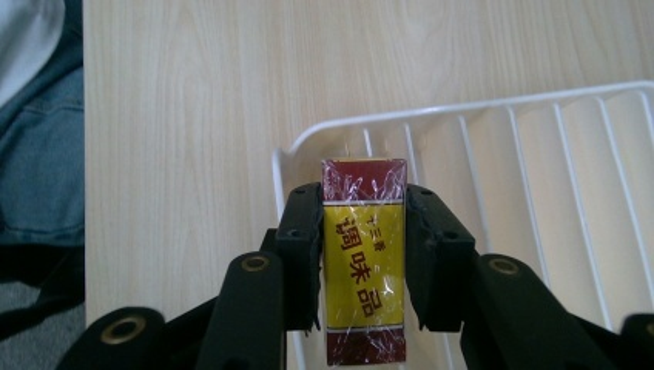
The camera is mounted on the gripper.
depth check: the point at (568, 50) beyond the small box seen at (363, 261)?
Yes.
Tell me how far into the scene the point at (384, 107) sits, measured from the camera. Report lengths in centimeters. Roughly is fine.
Roughly 23 centimeters.
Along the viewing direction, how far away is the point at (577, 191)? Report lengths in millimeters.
Approximately 228 millimeters.
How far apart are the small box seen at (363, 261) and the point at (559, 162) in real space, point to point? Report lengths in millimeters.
Around 208 millimeters.
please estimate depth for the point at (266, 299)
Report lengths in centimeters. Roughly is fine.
Somewhere near 6 centimeters.
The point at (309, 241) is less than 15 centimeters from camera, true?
Yes.
